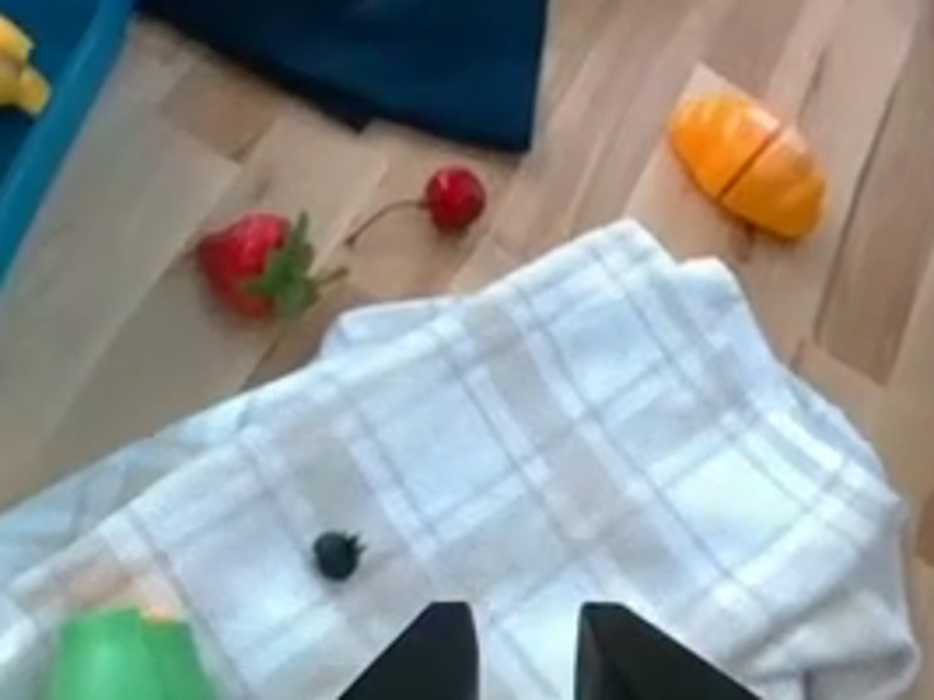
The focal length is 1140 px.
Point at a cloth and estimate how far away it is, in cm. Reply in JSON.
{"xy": [568, 449], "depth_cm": 39.1}
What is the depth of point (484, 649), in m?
0.358
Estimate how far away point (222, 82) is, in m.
0.422
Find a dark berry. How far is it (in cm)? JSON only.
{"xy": [337, 547], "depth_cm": 34.0}
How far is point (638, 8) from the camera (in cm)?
50.0
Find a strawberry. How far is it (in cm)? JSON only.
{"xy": [260, 257], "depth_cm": 37.3}
